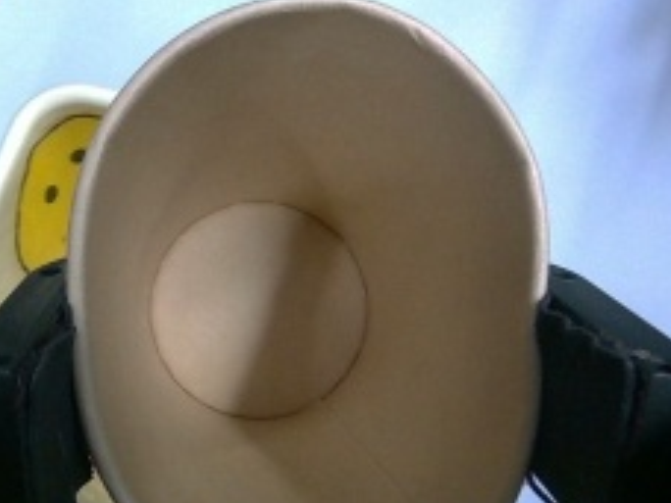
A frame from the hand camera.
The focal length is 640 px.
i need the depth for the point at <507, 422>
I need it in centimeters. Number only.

9.1

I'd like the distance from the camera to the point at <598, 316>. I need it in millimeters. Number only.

84

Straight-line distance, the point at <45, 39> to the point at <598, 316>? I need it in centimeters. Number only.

40.4

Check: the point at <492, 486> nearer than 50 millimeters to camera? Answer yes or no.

No

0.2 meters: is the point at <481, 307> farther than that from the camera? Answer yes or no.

No

